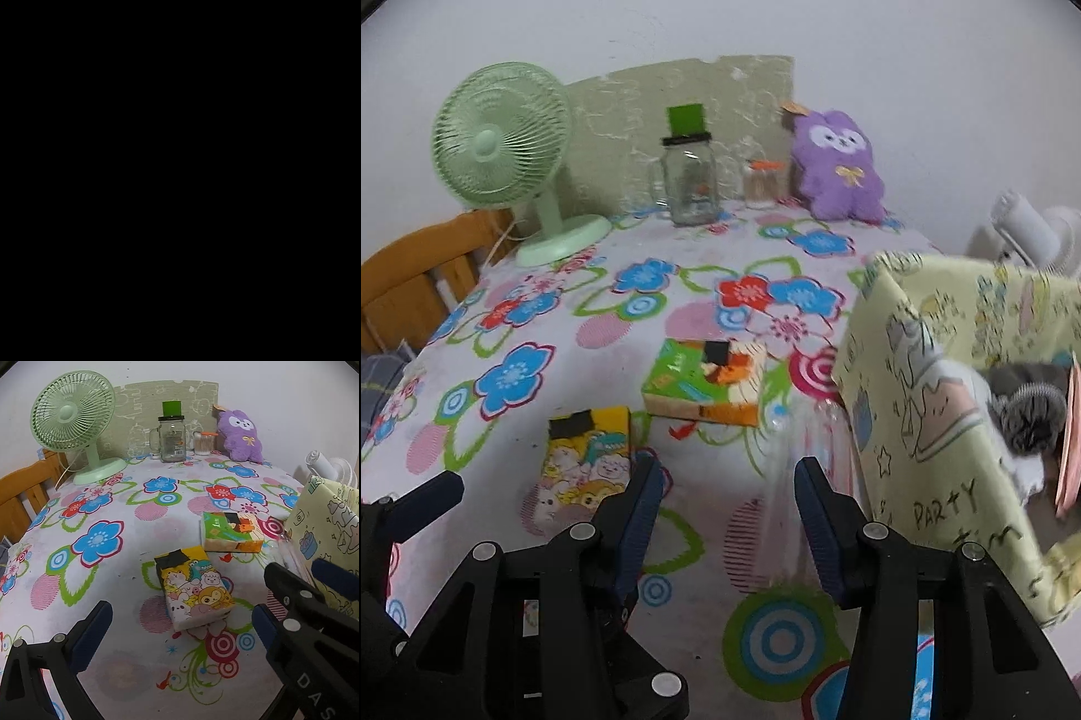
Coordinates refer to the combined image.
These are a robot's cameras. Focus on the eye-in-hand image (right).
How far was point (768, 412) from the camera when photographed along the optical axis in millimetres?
212

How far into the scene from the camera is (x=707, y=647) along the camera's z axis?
0.365 feet

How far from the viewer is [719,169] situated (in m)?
0.556

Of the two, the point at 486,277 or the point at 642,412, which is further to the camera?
the point at 486,277

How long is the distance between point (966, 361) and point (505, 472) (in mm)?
314

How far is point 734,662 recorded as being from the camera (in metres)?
0.105

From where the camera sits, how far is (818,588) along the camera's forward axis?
0.128 m

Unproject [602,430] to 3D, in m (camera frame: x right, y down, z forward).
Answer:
(-0.067, 0.039, 0.181)

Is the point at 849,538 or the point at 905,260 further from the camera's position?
the point at 905,260

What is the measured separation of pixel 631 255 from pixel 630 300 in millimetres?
123

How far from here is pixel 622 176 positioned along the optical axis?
55.3 cm

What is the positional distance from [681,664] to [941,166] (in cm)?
83.6

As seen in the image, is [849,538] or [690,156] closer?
[849,538]

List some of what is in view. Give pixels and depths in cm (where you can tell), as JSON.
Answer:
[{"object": "white fan", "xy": [1034, 232]}, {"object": "yellow-green printed box", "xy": [940, 443], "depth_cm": 8.2}, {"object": "purple plush", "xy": [841, 160], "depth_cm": 43.3}, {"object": "clear plastic packet", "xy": [813, 432]}]

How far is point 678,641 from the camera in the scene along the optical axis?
0.375 feet

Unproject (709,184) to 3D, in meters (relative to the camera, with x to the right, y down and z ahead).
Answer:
(-0.017, -0.257, 0.453)

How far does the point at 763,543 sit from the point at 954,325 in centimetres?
16.0

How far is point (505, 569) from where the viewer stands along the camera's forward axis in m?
0.057
